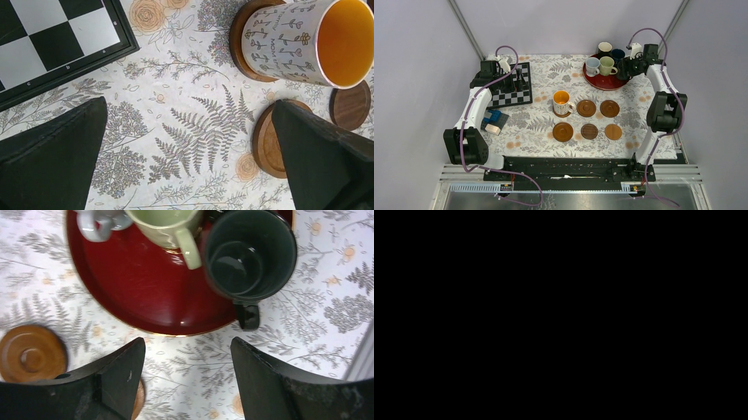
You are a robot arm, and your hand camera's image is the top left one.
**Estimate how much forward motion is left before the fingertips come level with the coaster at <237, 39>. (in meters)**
0.180 m.

